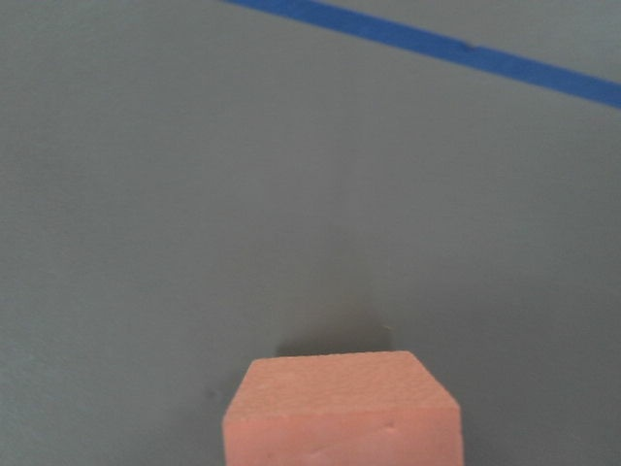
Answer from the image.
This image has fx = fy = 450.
I want the one farther from the camera, the spot at x=29, y=148 or the spot at x=374, y=388.
The spot at x=29, y=148
What's the depth to the spot at x=308, y=380?
0.142 m
Who's farther from the camera here, the spot at x=288, y=39 or the orange block at x=340, y=418?
The spot at x=288, y=39
Who's farther from the camera here, the spot at x=533, y=56 or the spot at x=281, y=431?
The spot at x=533, y=56
Depth of the spot at x=50, y=381 from the viewer?
0.184 m
